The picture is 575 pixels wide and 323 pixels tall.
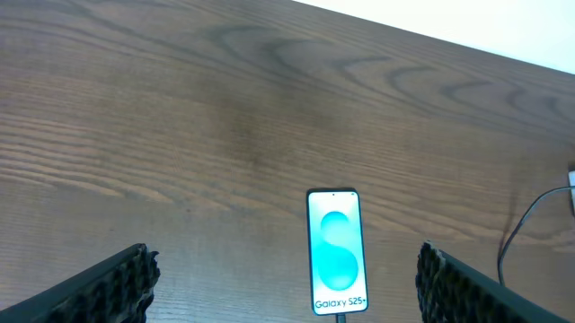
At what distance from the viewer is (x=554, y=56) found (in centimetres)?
54.2

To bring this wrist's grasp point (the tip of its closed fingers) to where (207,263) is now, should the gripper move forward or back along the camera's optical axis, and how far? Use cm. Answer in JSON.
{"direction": "forward", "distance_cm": 26.3}

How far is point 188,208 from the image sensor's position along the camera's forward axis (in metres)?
0.37

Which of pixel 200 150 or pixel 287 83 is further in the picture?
pixel 287 83

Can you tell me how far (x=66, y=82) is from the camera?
37.4cm

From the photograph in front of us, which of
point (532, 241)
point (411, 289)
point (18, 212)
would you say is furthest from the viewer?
point (532, 241)

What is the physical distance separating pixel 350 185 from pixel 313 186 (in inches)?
2.23

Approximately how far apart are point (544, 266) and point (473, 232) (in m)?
0.13

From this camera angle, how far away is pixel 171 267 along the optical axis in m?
0.35

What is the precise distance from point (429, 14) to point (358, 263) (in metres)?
0.41

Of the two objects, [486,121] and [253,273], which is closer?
[253,273]

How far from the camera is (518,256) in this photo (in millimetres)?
453

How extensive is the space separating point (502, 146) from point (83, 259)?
2.103 feet

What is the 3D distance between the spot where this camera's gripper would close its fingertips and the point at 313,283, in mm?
306

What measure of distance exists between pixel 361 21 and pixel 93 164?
1.506 feet

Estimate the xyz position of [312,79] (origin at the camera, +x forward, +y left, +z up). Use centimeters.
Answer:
(44.9, -3.4, 12.7)

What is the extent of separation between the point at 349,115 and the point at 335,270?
227 millimetres

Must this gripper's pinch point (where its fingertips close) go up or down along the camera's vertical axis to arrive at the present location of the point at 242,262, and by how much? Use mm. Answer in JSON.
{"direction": "down", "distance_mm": 93}

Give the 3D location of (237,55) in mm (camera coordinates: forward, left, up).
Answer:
(433, 78, 158)

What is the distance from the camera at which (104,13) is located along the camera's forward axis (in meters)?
0.41

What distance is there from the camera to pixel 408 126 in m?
0.47

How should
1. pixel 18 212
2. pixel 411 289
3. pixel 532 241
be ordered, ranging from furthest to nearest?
pixel 532 241, pixel 411 289, pixel 18 212

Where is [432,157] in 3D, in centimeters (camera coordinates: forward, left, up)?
(46.3, -22.7, 0.7)

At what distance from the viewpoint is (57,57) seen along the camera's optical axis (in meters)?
0.38

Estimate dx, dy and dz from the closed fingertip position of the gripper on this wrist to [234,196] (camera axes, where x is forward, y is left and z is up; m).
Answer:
(0.289, 0.071, -0.013)

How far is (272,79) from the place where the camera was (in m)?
0.43

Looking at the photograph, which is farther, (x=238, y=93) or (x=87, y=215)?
(x=238, y=93)
